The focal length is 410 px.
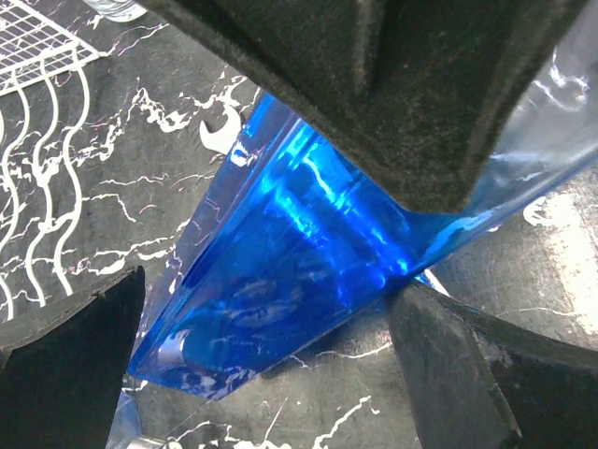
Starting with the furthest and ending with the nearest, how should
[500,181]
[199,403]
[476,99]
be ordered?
[199,403] > [500,181] > [476,99]

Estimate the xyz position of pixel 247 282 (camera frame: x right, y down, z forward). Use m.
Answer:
(-0.017, 0.018, 0.127)

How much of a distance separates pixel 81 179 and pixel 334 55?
34.2 cm

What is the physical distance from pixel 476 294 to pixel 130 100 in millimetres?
299

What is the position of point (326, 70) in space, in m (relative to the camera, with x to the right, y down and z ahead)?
(0.004, -0.024, 0.064)

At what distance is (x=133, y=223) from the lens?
31.3cm

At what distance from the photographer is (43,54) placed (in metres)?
0.38

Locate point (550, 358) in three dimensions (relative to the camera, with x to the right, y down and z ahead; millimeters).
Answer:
(43, 23, 72)

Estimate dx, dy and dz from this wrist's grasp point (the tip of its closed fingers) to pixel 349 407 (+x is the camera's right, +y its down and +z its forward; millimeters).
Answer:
(43, 86, 84)

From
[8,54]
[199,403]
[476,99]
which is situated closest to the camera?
[476,99]

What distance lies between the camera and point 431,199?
85mm

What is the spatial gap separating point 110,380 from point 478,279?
18.4cm

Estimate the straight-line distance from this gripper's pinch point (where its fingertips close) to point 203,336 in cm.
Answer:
3.4

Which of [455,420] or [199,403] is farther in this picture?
[199,403]

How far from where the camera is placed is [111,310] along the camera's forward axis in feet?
0.38

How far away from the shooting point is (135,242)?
1.016 feet

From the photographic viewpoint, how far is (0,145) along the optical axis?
0.39m

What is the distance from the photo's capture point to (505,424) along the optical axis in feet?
0.25

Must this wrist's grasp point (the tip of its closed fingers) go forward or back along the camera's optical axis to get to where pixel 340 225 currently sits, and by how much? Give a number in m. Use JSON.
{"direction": "back", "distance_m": 0.040}

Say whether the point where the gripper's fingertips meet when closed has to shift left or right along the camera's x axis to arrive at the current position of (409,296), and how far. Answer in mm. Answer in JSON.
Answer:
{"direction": "right", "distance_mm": 47}

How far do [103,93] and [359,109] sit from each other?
34.7 centimetres

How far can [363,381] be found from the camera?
232 millimetres

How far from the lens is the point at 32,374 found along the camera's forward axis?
7.5cm

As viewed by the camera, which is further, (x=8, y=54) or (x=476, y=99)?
(x=8, y=54)

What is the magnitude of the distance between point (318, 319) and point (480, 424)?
6.7 cm

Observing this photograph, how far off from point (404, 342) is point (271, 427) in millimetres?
154

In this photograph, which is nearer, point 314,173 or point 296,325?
point 314,173
